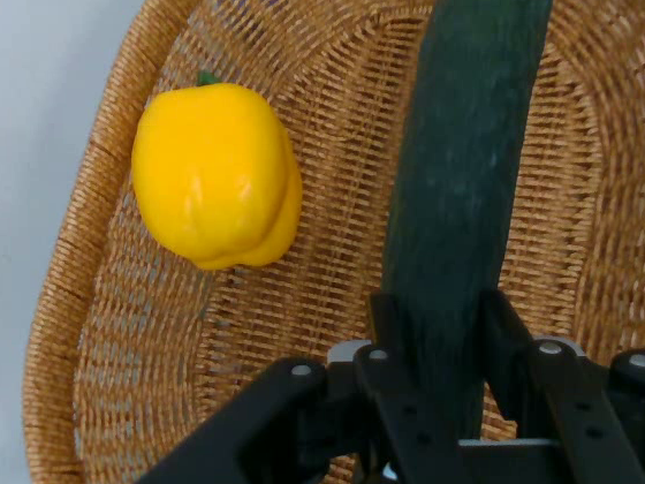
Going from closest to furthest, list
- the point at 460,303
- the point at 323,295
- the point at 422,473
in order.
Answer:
the point at 422,473, the point at 460,303, the point at 323,295

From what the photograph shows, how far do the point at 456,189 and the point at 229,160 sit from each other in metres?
0.13

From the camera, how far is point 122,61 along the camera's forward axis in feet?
1.08

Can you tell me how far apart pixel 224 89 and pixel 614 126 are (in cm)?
17.2

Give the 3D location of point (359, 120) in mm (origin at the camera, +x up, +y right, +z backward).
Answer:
(61, 19, -350)

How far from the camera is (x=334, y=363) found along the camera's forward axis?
0.16 metres

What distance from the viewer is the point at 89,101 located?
406 millimetres

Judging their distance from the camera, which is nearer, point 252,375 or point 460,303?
point 460,303

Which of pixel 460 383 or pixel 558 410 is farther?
pixel 460 383

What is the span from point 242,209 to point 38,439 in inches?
5.48

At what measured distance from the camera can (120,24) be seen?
1.353 ft

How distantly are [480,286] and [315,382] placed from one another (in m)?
0.07

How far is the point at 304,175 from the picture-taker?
351 millimetres

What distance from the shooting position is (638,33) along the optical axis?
1.019ft

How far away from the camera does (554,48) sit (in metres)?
0.33

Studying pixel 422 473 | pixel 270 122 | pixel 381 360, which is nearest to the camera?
pixel 422 473

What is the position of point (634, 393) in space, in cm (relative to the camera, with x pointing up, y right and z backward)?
(-3.1, 6.4, -14.3)

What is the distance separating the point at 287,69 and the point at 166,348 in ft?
0.51

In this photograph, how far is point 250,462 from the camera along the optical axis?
0.12 meters

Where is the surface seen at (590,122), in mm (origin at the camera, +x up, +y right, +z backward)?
(54, 120, -316)

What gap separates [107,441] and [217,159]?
0.14m

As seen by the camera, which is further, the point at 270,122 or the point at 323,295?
the point at 323,295

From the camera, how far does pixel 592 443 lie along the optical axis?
109 millimetres
